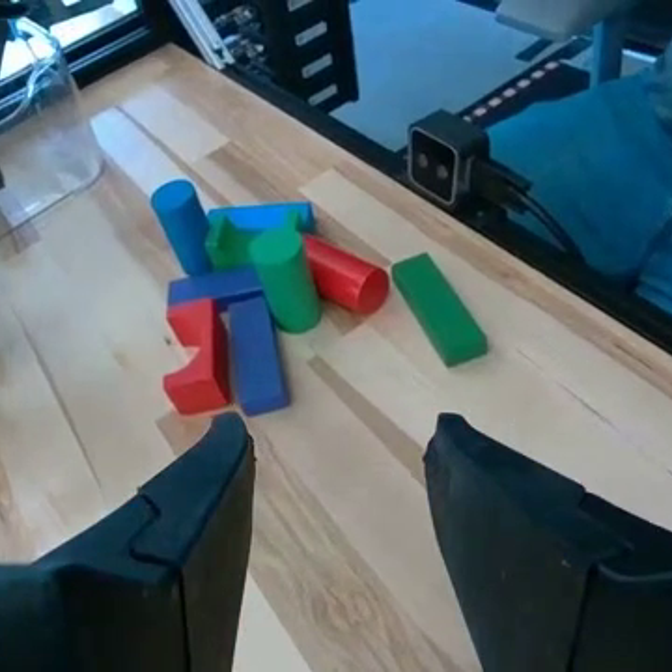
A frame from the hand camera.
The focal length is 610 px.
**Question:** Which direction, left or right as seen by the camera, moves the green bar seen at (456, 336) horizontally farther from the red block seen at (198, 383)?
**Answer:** Right

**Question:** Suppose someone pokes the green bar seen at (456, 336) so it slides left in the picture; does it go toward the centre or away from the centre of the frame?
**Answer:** Toward the centre

